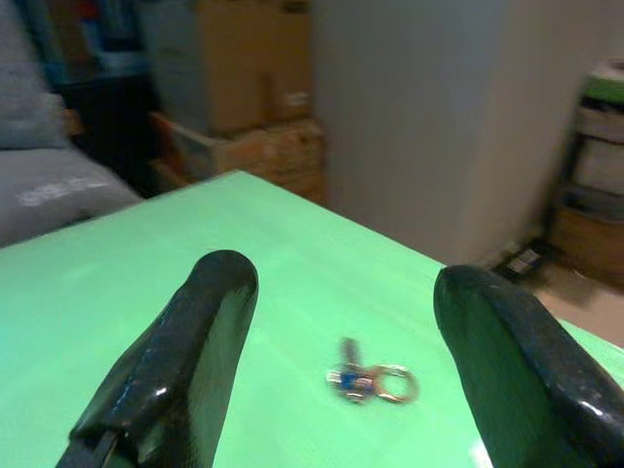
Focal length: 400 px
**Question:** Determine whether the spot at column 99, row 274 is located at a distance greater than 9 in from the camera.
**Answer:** Yes

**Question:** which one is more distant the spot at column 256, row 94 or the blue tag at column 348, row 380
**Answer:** The spot at column 256, row 94 sits farther back.

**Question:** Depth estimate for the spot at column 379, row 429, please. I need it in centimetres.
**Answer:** 21.4 cm.

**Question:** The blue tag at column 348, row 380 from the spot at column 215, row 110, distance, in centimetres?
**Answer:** Approximately 80.4 cm.

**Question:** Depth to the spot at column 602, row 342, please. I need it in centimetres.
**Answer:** The spot at column 602, row 342 sits about 26.7 cm away.

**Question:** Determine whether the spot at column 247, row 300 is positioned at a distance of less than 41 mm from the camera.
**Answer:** No

